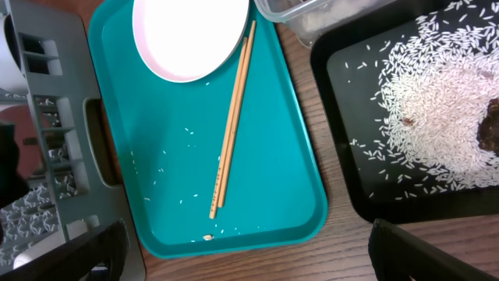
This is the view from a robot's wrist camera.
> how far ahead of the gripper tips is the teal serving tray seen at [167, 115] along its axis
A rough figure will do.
The gripper's remaining advance to be level with the teal serving tray seen at [167, 115] is 282mm.
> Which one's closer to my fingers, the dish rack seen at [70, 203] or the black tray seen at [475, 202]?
Comparing the dish rack seen at [70, 203] with the black tray seen at [475, 202], the fingertips are nearer to the black tray.
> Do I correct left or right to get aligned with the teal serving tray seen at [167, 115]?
The lateral correction needed for the teal serving tray seen at [167, 115] is to the left.
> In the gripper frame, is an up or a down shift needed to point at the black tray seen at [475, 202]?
For pointing at the black tray seen at [475, 202], the required vertical shift in gripper coordinates is down.
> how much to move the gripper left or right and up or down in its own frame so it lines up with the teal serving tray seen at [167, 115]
To line the gripper up with the teal serving tray seen at [167, 115] in its own frame, it should move 121mm to the left and 53mm down.
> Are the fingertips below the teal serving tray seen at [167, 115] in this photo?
Yes.
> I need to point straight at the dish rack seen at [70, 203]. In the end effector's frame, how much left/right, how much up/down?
To center the dish rack seen at [70, 203] on the tool axis, the gripper moves 253mm to the left and 160mm down.
